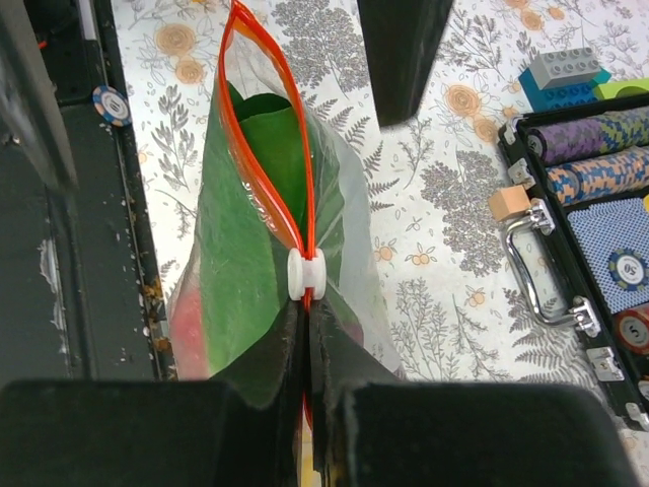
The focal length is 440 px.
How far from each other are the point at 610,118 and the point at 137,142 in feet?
1.494

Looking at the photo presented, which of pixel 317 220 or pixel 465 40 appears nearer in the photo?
pixel 317 220

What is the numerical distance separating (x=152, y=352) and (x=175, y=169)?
0.525ft

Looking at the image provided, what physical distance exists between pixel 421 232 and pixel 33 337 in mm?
334

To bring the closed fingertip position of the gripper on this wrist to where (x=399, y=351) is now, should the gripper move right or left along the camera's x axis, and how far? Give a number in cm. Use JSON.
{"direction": "right", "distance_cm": 6.9}

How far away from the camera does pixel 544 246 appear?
41.6 cm

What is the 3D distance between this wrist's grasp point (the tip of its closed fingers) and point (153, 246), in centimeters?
26.3

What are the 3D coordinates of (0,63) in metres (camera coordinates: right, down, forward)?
(-0.058, -0.032, 0.076)

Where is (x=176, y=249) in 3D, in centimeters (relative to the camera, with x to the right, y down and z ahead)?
(-12.5, 0.5, 36.7)

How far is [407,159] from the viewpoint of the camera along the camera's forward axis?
0.435m

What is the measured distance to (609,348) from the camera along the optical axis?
36.8cm

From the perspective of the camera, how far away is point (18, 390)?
3.3 cm

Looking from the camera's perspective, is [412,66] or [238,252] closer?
[412,66]

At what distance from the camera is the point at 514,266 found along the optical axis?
415 millimetres

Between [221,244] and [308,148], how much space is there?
45 mm

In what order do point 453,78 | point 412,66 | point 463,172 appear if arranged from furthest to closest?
point 453,78 → point 463,172 → point 412,66

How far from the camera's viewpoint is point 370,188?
0.418 m

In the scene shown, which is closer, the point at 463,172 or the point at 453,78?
the point at 463,172

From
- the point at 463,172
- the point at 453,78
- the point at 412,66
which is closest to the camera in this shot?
the point at 412,66

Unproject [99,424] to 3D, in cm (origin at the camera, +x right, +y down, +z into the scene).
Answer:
(-1.6, 1.3, 3.1)

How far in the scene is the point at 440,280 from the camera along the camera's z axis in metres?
0.402

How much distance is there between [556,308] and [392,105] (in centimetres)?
36.7

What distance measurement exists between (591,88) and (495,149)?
0.133 m

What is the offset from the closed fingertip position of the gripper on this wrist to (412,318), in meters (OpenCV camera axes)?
(0.082, 0.045, 0.237)

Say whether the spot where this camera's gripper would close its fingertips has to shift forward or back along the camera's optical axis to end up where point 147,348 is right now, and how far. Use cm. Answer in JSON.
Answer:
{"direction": "forward", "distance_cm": 18.9}

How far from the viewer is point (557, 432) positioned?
31 millimetres

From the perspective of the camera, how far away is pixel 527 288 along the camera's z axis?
0.406m
